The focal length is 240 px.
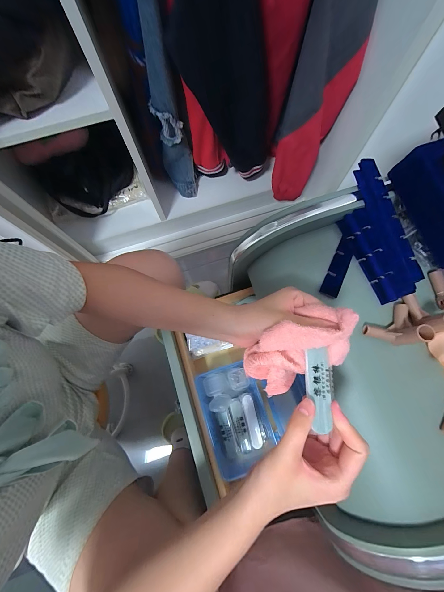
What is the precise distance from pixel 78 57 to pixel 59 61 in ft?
0.106

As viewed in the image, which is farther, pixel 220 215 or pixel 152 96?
pixel 220 215

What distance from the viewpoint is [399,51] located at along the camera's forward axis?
41.6 centimetres

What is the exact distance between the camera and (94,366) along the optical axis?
446 millimetres

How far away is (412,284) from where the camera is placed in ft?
1.006

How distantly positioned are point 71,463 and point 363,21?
3.098 ft

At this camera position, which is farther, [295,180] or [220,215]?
[220,215]

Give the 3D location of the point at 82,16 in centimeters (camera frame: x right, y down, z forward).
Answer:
(-20.3, -40.6, 34.1)

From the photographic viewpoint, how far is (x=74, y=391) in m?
0.443

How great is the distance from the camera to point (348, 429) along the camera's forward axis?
198mm

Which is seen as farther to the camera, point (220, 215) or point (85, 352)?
point (220, 215)

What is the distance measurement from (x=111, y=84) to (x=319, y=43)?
41.0 centimetres

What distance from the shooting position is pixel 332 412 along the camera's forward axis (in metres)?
0.203

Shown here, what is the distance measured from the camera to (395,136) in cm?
55.4

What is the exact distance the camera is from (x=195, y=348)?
0.449 m

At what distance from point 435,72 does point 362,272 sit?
455mm

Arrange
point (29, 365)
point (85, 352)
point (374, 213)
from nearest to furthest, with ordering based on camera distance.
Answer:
point (29, 365) → point (374, 213) → point (85, 352)

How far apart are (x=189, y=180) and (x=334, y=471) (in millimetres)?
816

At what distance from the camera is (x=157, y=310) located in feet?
0.927

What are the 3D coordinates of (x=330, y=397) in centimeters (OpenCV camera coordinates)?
(9.6, 8.9, 20.9)

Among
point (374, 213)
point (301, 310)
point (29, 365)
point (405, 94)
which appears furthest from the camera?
point (405, 94)

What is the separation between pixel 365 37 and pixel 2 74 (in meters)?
0.645

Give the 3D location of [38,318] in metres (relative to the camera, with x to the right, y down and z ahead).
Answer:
(-0.199, 0.024, 0.257)
